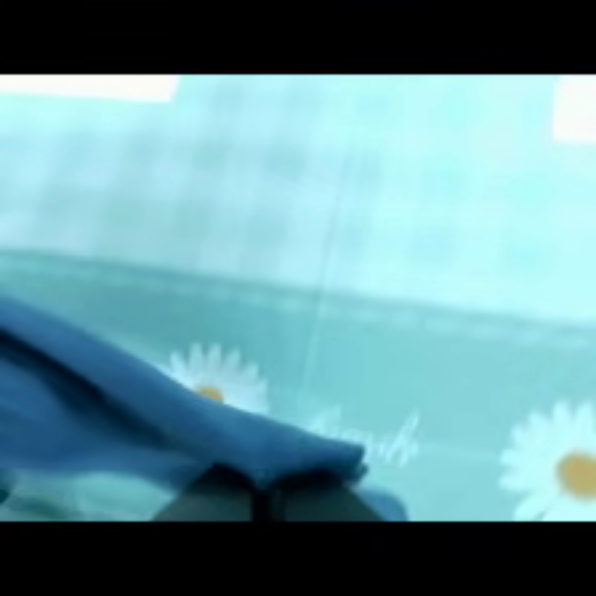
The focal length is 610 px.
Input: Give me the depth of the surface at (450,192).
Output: 57.5 cm
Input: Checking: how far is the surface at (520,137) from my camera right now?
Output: 57.3 cm
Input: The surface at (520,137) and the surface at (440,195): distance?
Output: 9.1 cm
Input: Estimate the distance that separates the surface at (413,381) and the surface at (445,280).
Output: 9.9 cm
